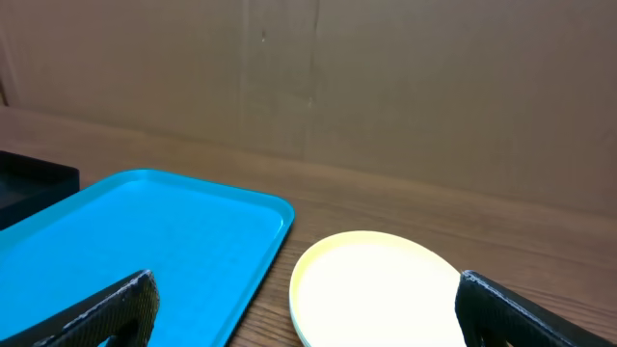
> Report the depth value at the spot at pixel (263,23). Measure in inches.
22.6
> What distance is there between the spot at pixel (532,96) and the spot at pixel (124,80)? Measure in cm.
80.8
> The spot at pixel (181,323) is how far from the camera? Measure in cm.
28.3
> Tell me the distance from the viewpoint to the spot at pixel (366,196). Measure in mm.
541
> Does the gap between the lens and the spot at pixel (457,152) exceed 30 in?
nope
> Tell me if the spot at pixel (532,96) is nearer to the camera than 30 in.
yep
